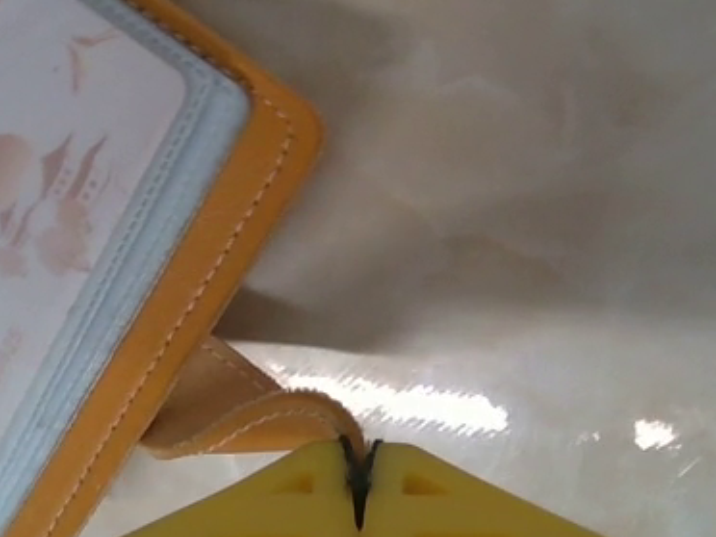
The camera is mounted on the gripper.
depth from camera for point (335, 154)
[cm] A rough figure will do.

Around 12 cm.

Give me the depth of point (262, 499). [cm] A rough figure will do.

It's 8 cm away.

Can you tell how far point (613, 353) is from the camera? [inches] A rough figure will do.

Somewhere near 5 in.

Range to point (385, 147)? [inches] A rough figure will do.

Roughly 5 in.

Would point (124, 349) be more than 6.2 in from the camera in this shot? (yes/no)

No.

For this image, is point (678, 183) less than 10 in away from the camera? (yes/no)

Yes.

